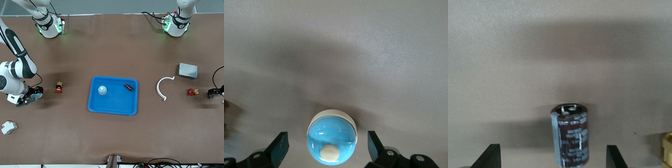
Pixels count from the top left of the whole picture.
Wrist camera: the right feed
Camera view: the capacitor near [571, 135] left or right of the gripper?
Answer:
Right
